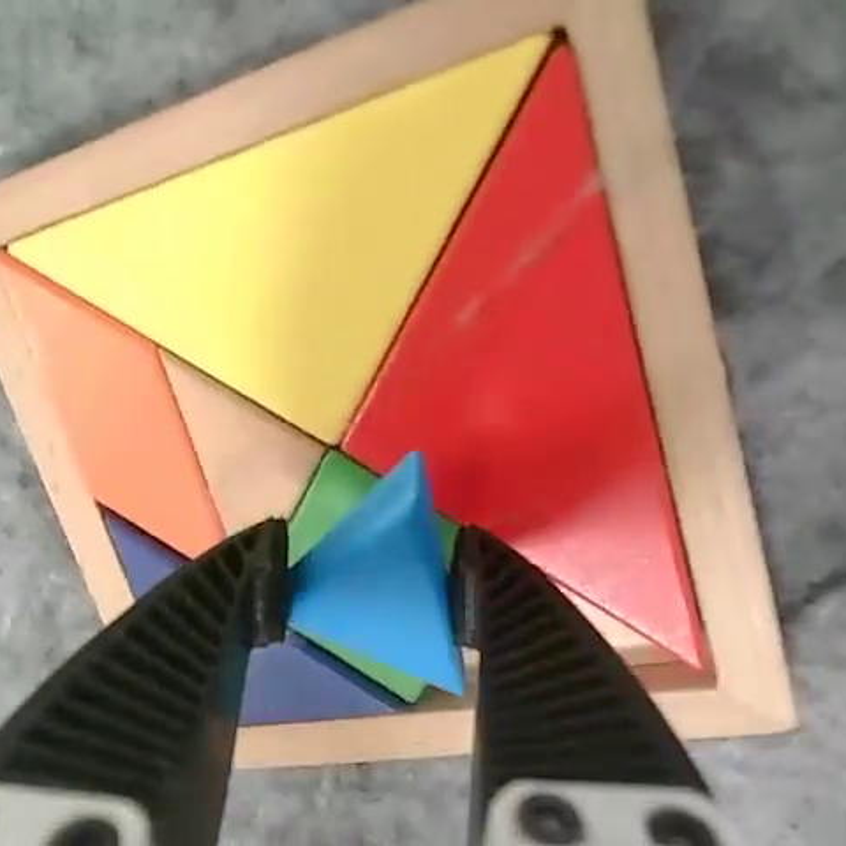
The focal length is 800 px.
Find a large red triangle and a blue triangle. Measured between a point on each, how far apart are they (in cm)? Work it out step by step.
Large red triangle: pixel (512, 379), depth: about 12.4 cm
Blue triangle: pixel (371, 582), depth: about 11.4 cm
Offset across the image: about 3.7 cm
Depth offset = 12.4 - 11.4 = 1.0 cm
Total distance = sqrt(offset across the image^2 + depth offset^2) = sqrt(3.7^2 + 1.0^2) = 3.8 cm
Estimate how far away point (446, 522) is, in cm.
13.4
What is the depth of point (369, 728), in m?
0.155
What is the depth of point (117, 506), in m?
0.157
